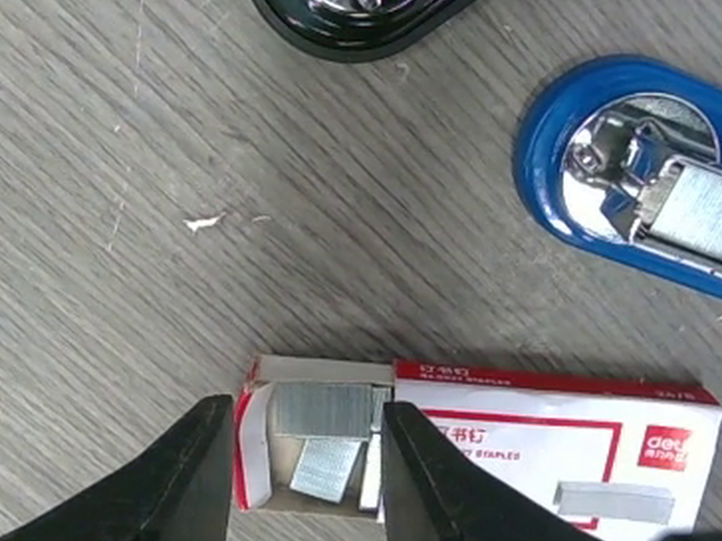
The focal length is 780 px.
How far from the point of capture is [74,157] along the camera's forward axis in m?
0.16

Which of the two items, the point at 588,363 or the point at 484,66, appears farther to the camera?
the point at 588,363

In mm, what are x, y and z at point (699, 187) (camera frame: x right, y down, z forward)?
(52, -13, 124)

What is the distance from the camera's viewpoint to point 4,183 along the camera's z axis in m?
0.16

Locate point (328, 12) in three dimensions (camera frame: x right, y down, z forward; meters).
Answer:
(-0.006, -0.046, 0.141)

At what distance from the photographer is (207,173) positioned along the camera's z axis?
16.1 centimetres

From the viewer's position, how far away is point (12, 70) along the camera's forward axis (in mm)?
155

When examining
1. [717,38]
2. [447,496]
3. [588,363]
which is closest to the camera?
[447,496]

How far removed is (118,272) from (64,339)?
22mm

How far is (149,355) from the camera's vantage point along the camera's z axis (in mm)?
175

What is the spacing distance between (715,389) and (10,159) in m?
0.16

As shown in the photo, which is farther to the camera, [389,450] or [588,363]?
[588,363]

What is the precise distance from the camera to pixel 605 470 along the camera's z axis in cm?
16.5

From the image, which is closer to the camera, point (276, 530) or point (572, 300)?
point (572, 300)

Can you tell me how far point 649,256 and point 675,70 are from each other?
3.4 cm

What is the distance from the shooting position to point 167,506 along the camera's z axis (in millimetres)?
89

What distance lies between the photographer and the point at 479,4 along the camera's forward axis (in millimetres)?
149

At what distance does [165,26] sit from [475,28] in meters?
0.06

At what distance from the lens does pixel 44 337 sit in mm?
174

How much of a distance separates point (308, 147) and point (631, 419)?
87 millimetres

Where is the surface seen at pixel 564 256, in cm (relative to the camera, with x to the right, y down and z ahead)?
(4.2, -0.3, 16.4)

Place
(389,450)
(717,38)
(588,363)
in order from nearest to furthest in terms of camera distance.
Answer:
(389,450), (717,38), (588,363)

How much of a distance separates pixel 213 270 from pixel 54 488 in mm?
74
